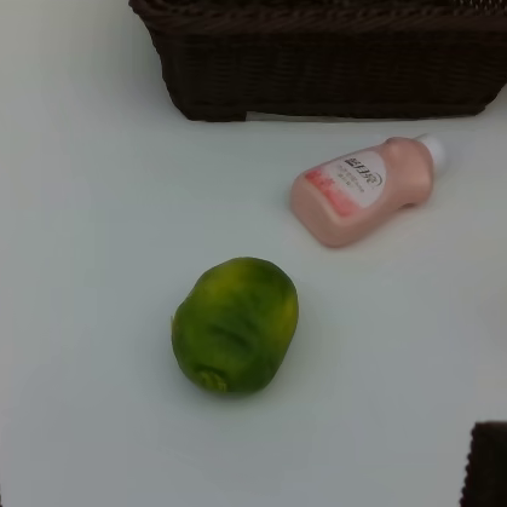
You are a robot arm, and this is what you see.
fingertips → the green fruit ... 0.233 m
